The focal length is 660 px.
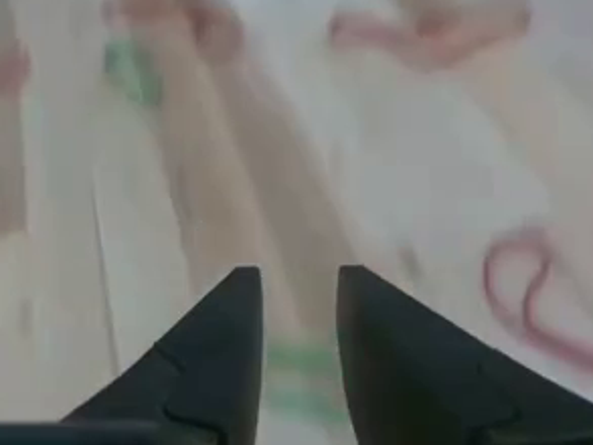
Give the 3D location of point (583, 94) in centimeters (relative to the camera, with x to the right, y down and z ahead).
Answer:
(14.8, -6.7, 35.1)

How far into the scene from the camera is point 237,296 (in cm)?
9.3

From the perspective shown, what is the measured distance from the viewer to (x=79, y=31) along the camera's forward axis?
1.609 ft

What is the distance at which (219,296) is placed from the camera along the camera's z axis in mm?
93

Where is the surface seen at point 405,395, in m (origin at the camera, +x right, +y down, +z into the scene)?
(0.012, 0.020, 0.078)

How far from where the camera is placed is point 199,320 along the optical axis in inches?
3.27

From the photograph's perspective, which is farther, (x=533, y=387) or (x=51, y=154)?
(x=51, y=154)

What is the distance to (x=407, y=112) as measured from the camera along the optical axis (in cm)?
36.9

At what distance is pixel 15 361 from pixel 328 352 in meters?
0.16

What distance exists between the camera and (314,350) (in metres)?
0.30

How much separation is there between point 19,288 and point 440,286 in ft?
0.72

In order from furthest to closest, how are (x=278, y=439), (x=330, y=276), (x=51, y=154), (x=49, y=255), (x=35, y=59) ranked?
(x=35, y=59)
(x=51, y=154)
(x=49, y=255)
(x=330, y=276)
(x=278, y=439)

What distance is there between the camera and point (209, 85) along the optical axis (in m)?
0.42

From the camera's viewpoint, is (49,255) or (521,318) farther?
(49,255)

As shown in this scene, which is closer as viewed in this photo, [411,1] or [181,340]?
[181,340]

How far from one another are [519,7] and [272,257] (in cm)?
22.0

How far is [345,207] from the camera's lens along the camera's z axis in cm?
34.0

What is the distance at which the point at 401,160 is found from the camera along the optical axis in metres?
0.35

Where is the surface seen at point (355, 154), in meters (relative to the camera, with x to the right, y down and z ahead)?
(0.031, -0.037, 0.359)

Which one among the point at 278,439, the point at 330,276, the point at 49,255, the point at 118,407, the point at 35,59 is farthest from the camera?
the point at 35,59

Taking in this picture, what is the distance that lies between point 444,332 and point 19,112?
430 millimetres

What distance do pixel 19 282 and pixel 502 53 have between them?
0.30 meters

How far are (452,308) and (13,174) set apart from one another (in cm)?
28.2
